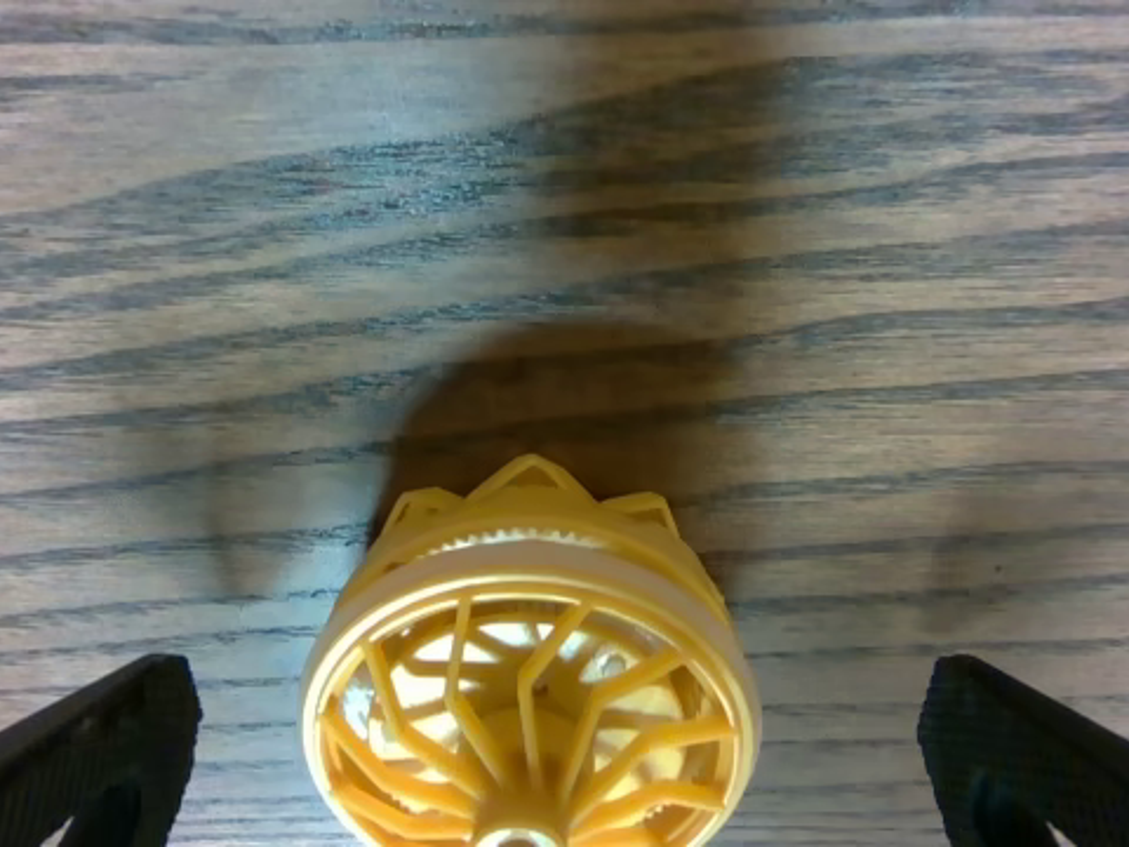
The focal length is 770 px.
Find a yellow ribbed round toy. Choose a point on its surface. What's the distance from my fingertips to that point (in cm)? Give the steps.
Where the fingertips would meet: at (546, 700), depth ≈ 9.5 cm
Yellow ribbed round toy: at (532, 716), depth ≈ 7.5 cm
Ahead = object depth - fingertip depth = 7.5 - 9.5 = -2.0 cm
Right of the fingertips ≈ -0.1 cm
Down from the fingertips ≈ -0.6 cm
Straight-line distance = √(ahead² + right² + down²) = √((-2.0)² + (-0.1)² + (-0.6)²) = 2.1 cm
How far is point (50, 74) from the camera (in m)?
0.078
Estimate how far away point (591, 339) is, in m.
0.088
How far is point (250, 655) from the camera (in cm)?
11.1
